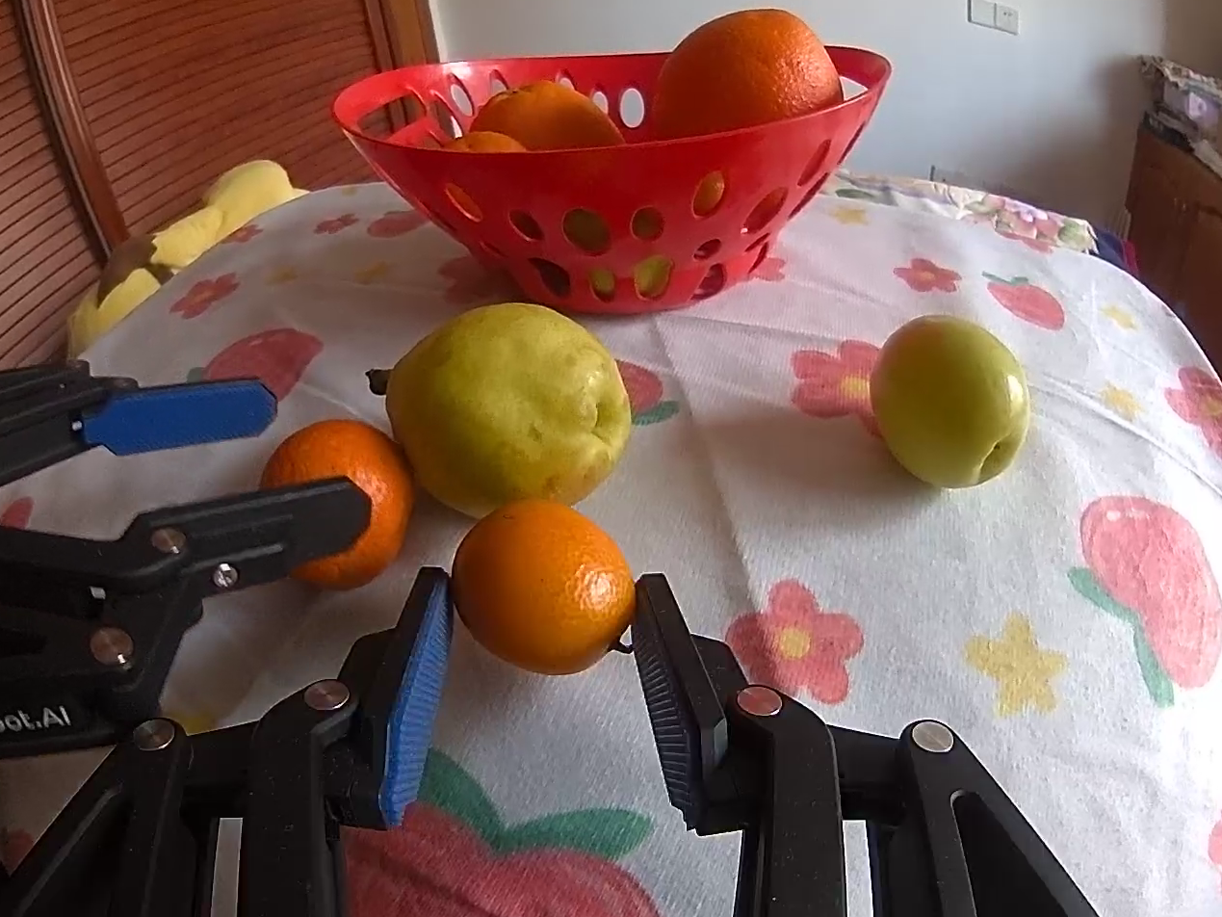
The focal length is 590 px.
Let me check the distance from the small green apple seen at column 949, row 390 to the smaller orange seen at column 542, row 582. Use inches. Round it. 5 in
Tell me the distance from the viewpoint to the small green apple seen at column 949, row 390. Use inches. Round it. 5 in
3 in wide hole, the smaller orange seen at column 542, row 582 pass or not Yes
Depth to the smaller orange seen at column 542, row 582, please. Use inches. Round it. 4 in
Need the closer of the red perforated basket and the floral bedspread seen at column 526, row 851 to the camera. The floral bedspread
